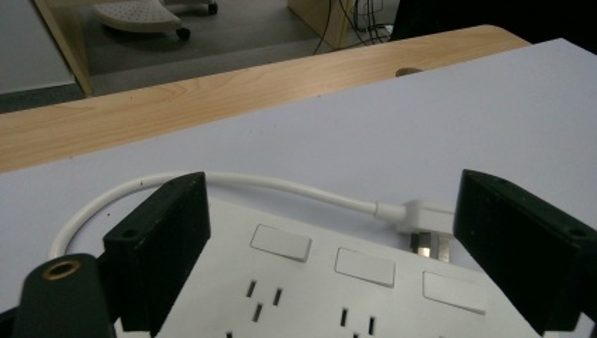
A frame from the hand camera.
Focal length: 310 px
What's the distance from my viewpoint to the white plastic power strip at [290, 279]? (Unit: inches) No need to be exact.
About 6 in.

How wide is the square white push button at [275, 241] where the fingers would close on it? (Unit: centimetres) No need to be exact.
About 1 cm.

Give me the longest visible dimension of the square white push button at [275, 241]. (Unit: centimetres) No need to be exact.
About 3 cm.

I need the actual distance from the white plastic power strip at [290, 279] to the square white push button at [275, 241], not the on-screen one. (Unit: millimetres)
About 21 mm.

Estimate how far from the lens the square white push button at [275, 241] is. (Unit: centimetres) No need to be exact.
About 16 cm.

